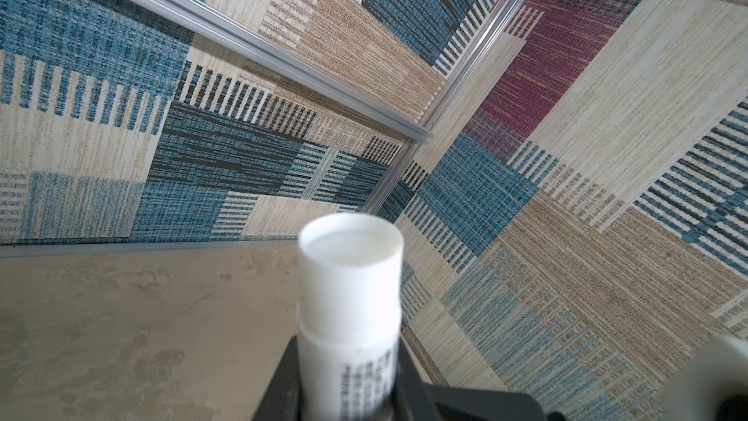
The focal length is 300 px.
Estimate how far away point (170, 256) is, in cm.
52.5
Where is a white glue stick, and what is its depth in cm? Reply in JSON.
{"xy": [330, 335], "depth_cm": 6.1}
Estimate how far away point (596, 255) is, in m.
0.531
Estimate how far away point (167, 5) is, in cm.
32.7
